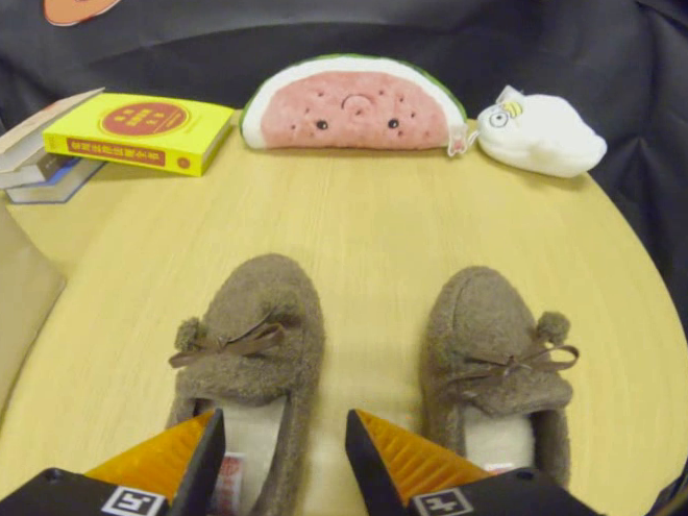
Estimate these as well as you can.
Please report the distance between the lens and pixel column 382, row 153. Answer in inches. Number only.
16.7
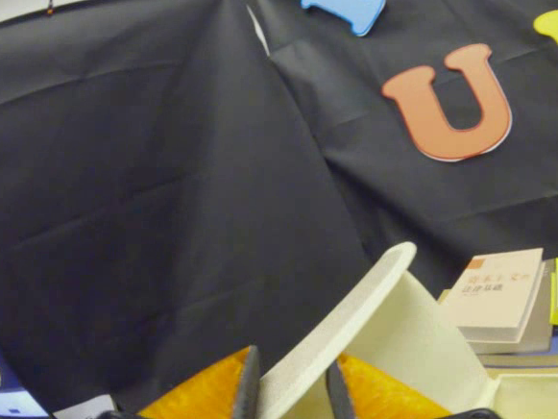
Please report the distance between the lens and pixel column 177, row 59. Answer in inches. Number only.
33.7
